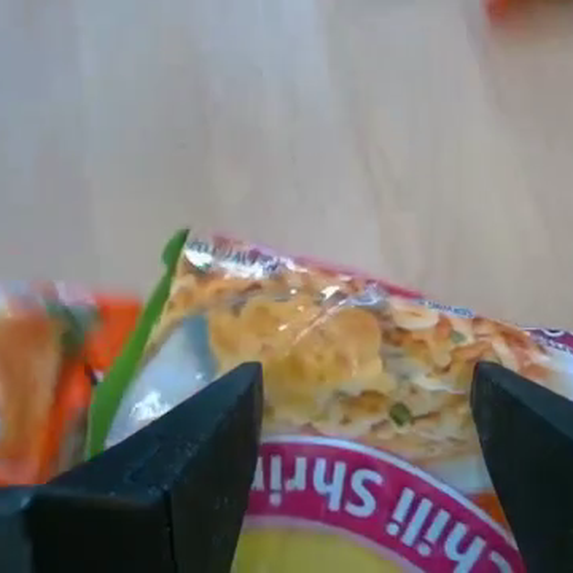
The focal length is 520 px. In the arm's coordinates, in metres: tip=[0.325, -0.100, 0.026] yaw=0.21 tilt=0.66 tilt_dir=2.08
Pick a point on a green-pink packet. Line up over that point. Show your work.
Green-pink packet: at (409, 358)
Where the gripper would land: (367, 382)
Error right in the image ~ 0.008 m
Error up in the image ~ 0.005 m
Image right, in the arm's axes = (cos(yaw), sin(yaw)) = (cos(0.21), sin(0.21)) = (0.978, 0.208)
Image up, in the arm's axes = (-sin(yaw), cos(yaw)) = (-0.208, 0.978)
Move = error right * image right + error up * image up = 0.008 * (0.978, 0.208) + 0.005 * (-0.208, 0.978) = (0.007, 0.007) m
Target = tip + move = (0.325, -0.100) + (0.007, 0.007) = (0.332, -0.093) m
Distance to move = sqrt(0.007**2 + 0.007**2) = 0.010 m
Lined up to begin with (within 0.02 m)? 0.010 < 0.02, so yes
